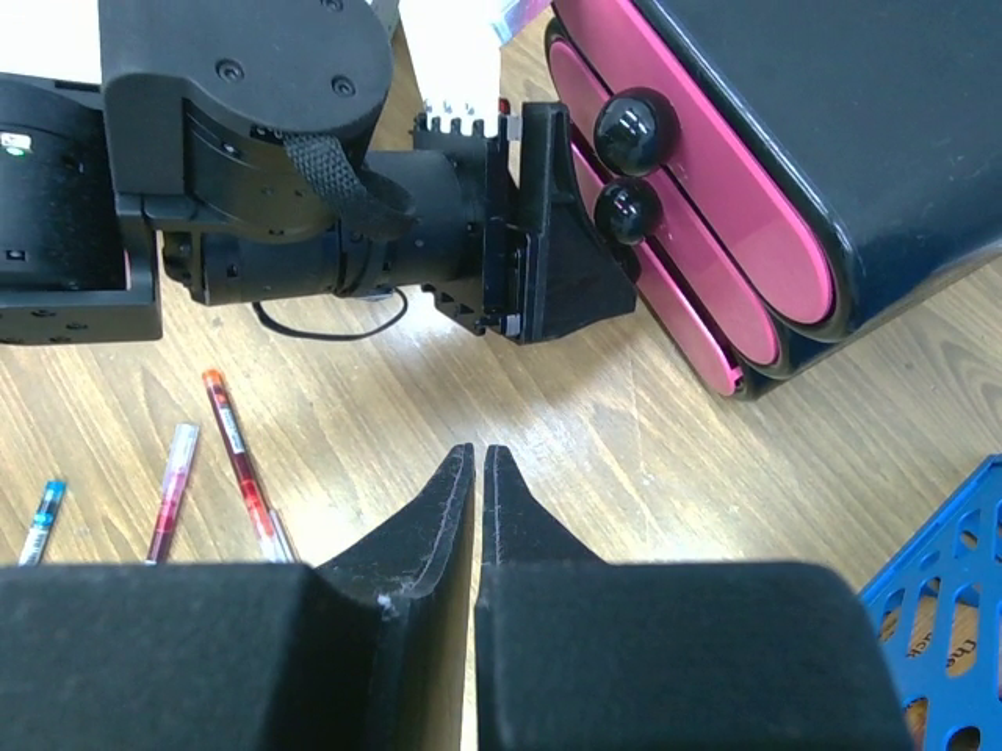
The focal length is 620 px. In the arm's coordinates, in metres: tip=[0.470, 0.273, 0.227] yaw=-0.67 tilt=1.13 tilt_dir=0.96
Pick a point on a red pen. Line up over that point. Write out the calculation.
Red pen: at (273, 548)
Where the gripper would land: (537, 503)
Error right in the picture ~ -0.156 m
Error up in the picture ~ -0.024 m
Picture right, in the arm's axes = (cos(yaw), sin(yaw)) = (cos(-0.67), sin(-0.67)) = (0.784, -0.621)
Picture up, in the arm's axes = (-sin(yaw), cos(yaw)) = (0.621, 0.784)
Move = error right * picture right + error up * picture up = -0.156 * (0.784, -0.621) + (-0.024) * (0.621, 0.784) = (-0.137, 0.078) m
Target = tip + move = (0.470, 0.273) + (-0.137, 0.078) = (0.333, 0.351) m
Distance to move = sqrt((-0.137)**2 + 0.078**2) = 0.158 m
Lined up already (within 0.02 m)? 0.158 >= 0.02, so no
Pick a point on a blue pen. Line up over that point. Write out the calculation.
Blue pen: at (54, 493)
Where the gripper would land: (537, 503)
Error right in the picture ~ -0.306 m
Error up in the picture ~ 0.009 m
Picture right, in the arm's axes = (cos(yaw), sin(yaw)) = (cos(-0.67), sin(-0.67)) = (0.784, -0.621)
Picture up, in the arm's axes = (-sin(yaw), cos(yaw)) = (0.621, 0.784)
Move = error right * picture right + error up * picture up = -0.306 * (0.784, -0.621) + 0.009 * (0.621, 0.784) = (-0.234, 0.197) m
Target = tip + move = (0.470, 0.273) + (-0.234, 0.197) = (0.236, 0.470) m
Distance to move = sqrt((-0.234)**2 + 0.197**2) = 0.306 m
Lined up already (within 0.02 m)? 0.306 >= 0.02, so no
